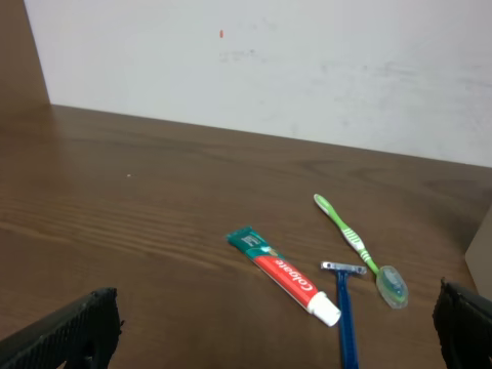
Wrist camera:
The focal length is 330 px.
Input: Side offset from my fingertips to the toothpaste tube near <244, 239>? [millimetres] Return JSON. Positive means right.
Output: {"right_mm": -29}
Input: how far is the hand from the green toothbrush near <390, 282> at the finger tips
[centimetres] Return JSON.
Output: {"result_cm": 25.3}
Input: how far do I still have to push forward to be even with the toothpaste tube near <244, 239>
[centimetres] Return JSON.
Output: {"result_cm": 22.1}
